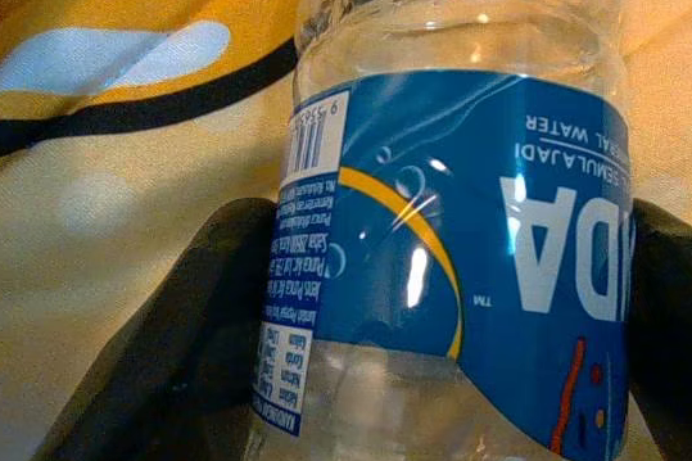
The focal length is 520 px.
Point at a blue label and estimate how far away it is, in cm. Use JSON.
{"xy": [479, 231], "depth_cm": 6.5}
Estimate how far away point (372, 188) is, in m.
0.068
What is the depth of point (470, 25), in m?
0.074
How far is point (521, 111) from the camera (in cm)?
6.8
